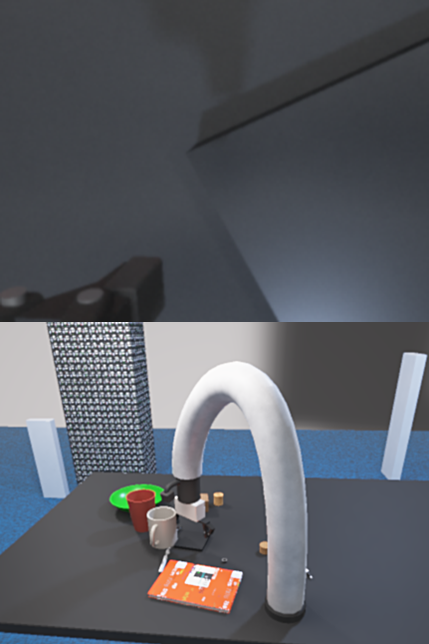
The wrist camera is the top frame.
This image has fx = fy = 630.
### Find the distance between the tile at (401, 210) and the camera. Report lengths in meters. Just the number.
0.163

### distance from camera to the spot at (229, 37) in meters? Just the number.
0.171

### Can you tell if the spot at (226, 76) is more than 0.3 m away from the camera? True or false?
False.

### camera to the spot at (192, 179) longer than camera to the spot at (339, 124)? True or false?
True.

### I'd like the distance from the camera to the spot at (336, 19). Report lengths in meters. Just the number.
0.161

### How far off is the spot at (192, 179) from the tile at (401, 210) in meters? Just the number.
0.060

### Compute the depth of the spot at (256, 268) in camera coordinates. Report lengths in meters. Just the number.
0.181

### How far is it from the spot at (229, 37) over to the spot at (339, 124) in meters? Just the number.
0.038

